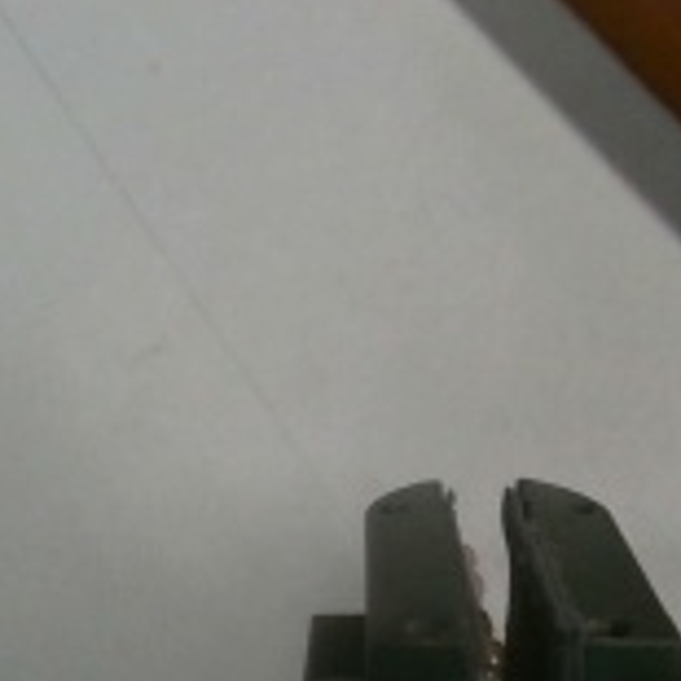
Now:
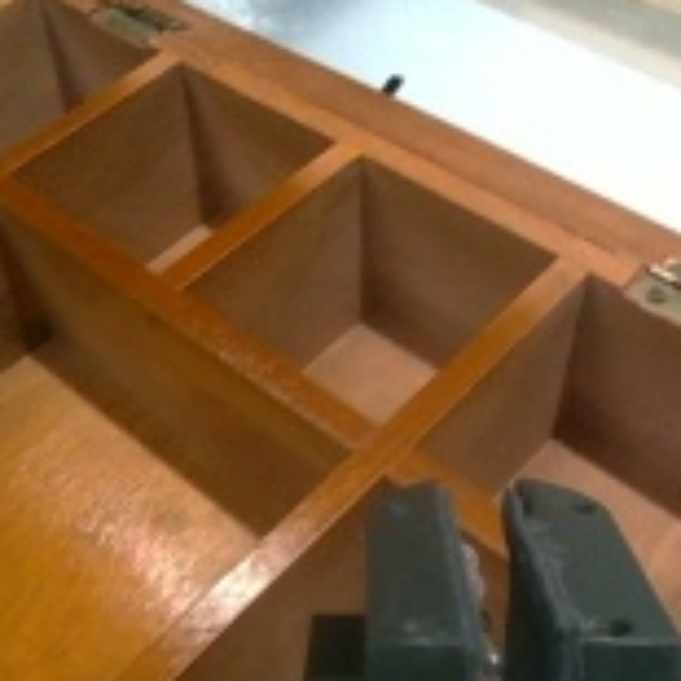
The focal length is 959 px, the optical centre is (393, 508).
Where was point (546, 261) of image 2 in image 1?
out of view
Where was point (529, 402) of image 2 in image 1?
out of view
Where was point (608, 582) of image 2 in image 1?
on the gripper
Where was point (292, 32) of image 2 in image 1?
out of view
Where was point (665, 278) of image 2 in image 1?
out of view
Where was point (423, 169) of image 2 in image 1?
out of view
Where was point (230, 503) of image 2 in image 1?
out of view
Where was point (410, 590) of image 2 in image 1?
on the gripper
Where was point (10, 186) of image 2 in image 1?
out of view
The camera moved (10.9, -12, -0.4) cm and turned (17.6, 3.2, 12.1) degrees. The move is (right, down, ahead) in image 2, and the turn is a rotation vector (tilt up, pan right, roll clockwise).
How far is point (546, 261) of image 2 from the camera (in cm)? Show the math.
Same point in image 1: out of view, so can't triangulate
Estimated depth ≈ 20.0 cm
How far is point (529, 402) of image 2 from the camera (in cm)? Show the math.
Same point in image 1: out of view, so can't triangulate
Estimated depth ≈ 20.7 cm
